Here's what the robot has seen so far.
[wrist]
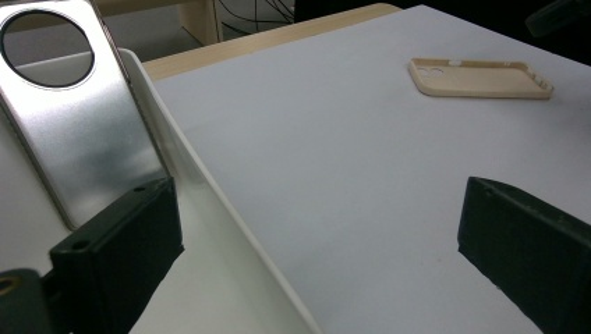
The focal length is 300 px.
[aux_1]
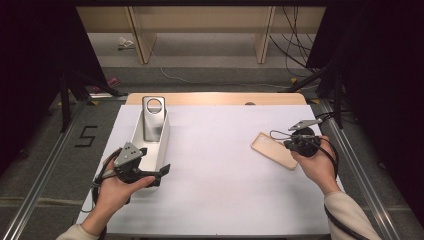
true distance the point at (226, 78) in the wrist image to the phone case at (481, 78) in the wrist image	0.341m
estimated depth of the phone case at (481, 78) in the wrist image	0.407m
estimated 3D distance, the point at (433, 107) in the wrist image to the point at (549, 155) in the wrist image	0.124m
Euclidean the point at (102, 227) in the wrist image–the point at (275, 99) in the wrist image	0.306m
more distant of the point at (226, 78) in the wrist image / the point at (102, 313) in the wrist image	the point at (226, 78) in the wrist image
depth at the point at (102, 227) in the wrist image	0.066m
